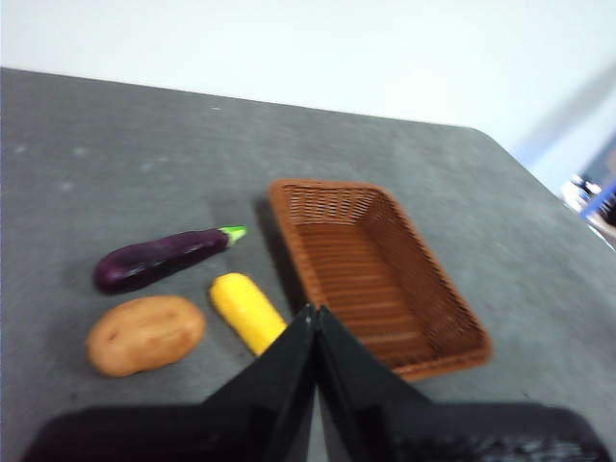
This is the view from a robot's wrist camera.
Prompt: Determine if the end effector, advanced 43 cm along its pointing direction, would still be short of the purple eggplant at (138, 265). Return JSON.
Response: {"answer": false}

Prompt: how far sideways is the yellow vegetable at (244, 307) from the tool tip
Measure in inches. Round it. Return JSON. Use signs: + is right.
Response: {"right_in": -3}

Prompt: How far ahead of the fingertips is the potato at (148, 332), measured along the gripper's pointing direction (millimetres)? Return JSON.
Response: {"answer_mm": 189}

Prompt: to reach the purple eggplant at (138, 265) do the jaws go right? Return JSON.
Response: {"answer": false}

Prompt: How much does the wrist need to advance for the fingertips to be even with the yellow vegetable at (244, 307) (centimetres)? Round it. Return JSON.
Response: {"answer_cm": 26}

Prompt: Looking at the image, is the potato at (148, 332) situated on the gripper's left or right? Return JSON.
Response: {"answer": "left"}

